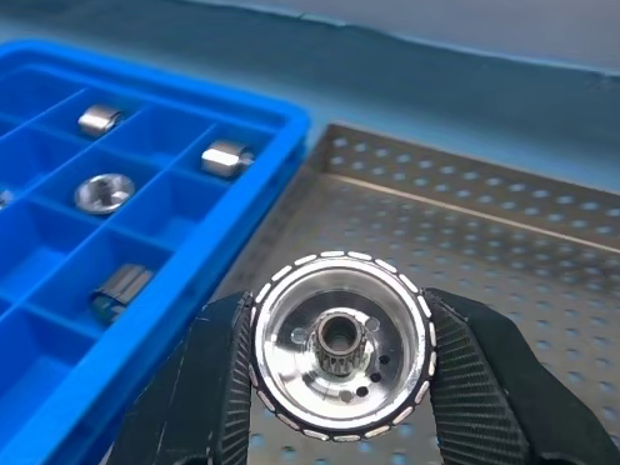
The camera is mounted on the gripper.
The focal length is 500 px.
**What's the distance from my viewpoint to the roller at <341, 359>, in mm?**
It's 89 mm away.

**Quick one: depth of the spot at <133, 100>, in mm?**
Estimated at 337 mm.

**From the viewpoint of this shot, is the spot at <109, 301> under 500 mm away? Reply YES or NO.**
YES

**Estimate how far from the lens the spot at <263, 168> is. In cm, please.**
26.6 cm, roughly.

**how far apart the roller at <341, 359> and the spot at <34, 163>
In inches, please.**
That's roughly 11.5 in.

